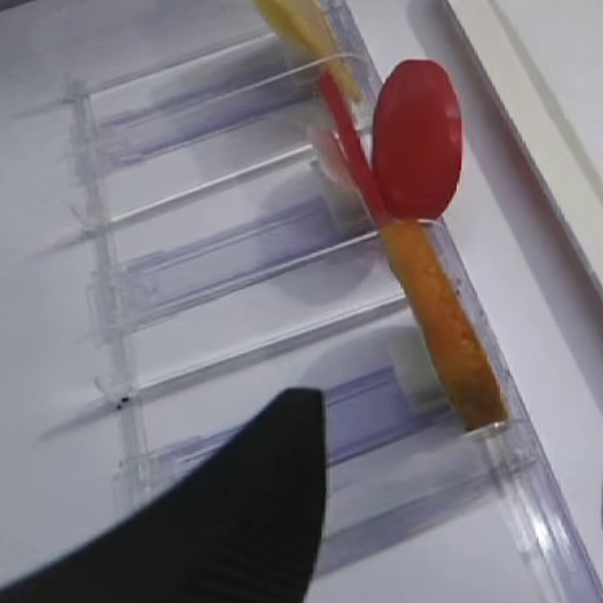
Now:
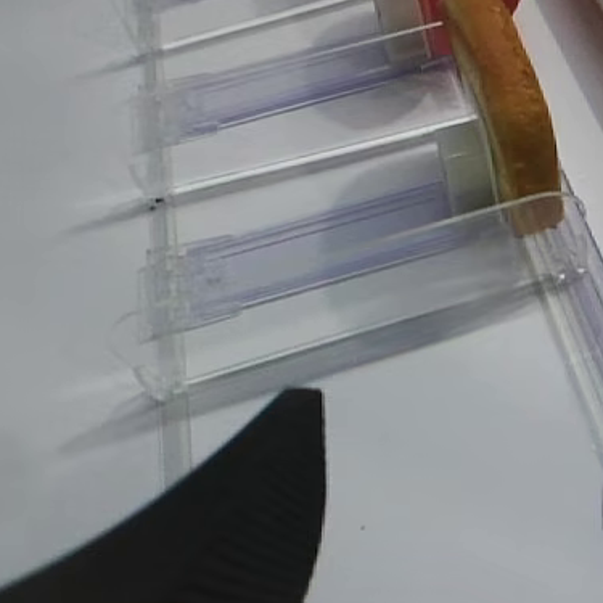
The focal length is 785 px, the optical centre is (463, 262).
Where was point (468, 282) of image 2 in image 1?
[429, 473]
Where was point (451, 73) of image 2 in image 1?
hidden
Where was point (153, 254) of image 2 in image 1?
[125, 464]
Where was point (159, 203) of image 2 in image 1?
[126, 402]
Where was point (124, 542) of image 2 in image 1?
on the gripper
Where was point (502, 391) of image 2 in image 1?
[467, 590]
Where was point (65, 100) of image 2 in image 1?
[20, 286]
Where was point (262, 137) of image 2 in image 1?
[220, 319]
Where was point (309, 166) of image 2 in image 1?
[268, 350]
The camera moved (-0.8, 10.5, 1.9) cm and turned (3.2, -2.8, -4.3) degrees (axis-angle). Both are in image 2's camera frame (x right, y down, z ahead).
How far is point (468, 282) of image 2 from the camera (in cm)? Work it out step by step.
In image 1: (429, 473)
Lens distortion: small
Without the rotation = (429, 473) rotated by (-3.2, 2.8, 4.3) degrees = (449, 519)
Parallax in y = 519 − 282 = 237 px
Pixels from centre = 519 − 262 = 257 px
Depth = (focal length × move down − pixels from centre × move ahead) / parallax = (785 × 10.5 − 257 × 1.9) / 237 = (8242.5 − 488.3) / 237 = 7754.2 / 237 = 32.7 cm
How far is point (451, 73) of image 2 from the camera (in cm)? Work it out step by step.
In image 1: hidden, so can't triangulate
Estimated depth ≈ 40.0 cm
